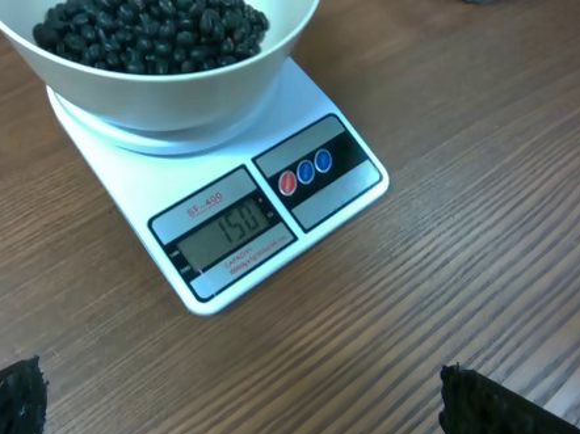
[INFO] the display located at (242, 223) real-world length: 51 mm.
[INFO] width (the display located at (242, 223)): 20 mm.
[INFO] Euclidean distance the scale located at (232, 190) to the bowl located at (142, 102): 79 mm.
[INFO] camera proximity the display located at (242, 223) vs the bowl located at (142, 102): The bowl.
